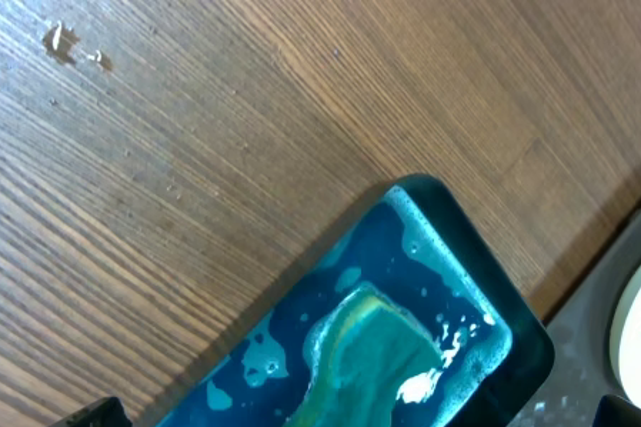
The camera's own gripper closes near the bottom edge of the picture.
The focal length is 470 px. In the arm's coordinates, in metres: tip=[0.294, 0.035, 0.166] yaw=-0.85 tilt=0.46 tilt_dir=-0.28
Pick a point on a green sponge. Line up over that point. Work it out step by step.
Green sponge: pixel (361, 379)
Where the gripper would land: (235, 255)
Gap right in the image ≈ 0.065 m
Gap up in the image ≈ -0.073 m
Image right, in the arm's axes = (cos(yaw), sin(yaw)) = (cos(-0.85), sin(-0.85)) = (0.660, -0.751)
Image up, in the arm's axes = (-sin(yaw), cos(yaw)) = (0.751, 0.660)
Move = gap right × image right + gap up × image up = 0.065 × (0.660, -0.751) + (-0.073) × (0.751, 0.660) = (-0.012, -0.097) m
Goal = tip + move = (0.294, 0.035) + (-0.012, -0.097) = (0.282, -0.062) m
Length of the move = √((-0.012)² + (-0.097)²) = 0.098 m
Lined up before moving (within 0.02 m)? 0.098 ≥ 0.02, so no
